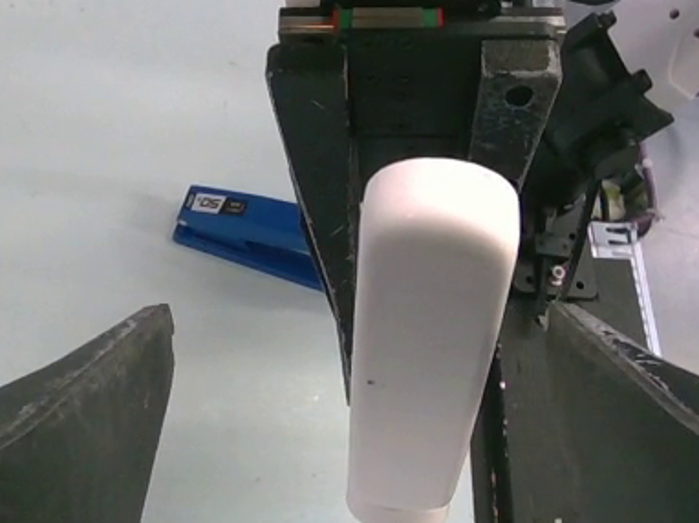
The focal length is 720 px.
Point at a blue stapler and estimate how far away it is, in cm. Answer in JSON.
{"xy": [253, 231], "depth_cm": 45.0}
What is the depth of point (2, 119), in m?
0.483
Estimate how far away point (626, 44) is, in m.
0.429
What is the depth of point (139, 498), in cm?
13.2
